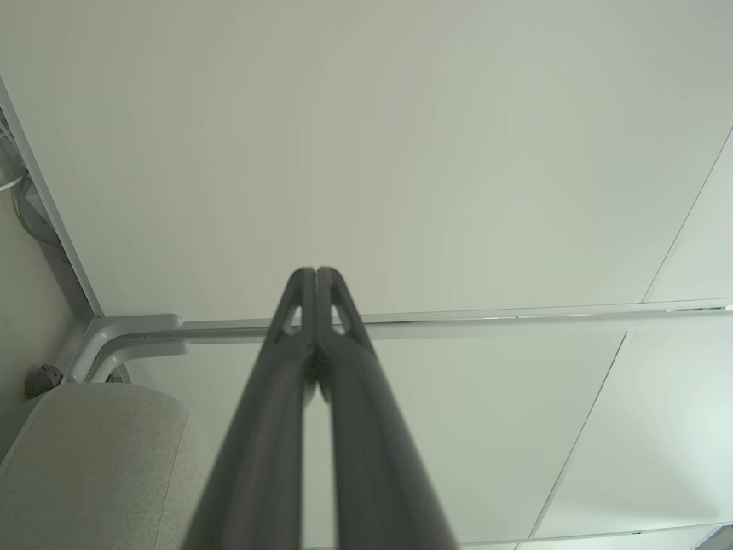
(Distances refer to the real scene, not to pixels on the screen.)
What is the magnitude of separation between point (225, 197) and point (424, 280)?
41.3 centimetres

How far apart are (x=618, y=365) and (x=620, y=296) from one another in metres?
0.21

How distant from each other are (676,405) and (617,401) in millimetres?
178

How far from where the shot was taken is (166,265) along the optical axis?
30.05 inches

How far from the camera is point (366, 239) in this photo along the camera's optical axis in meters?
0.77

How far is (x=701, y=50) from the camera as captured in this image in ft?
2.10

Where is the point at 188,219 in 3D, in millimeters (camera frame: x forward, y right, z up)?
(713, -315, 99)

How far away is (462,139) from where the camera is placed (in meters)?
0.68

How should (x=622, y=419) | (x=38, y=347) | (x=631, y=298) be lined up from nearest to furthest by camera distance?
(x=38, y=347) < (x=631, y=298) < (x=622, y=419)

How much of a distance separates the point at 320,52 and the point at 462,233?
1.320 feet

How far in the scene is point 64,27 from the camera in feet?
1.70

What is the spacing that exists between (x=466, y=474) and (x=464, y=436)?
18.6cm

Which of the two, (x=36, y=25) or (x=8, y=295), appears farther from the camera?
(x=8, y=295)

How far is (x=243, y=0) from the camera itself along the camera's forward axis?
53.1 centimetres

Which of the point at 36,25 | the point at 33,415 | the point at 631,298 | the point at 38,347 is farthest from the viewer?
the point at 631,298

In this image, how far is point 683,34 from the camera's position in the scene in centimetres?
62.5

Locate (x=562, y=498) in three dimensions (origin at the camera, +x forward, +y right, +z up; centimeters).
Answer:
(136.8, 61.2, -69.6)

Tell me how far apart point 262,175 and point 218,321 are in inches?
13.71

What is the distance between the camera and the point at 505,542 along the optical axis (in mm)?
1527

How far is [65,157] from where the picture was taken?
0.62 metres

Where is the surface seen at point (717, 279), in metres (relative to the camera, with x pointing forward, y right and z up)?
(0.927, 0.747, -0.008)

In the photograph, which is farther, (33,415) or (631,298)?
(631,298)
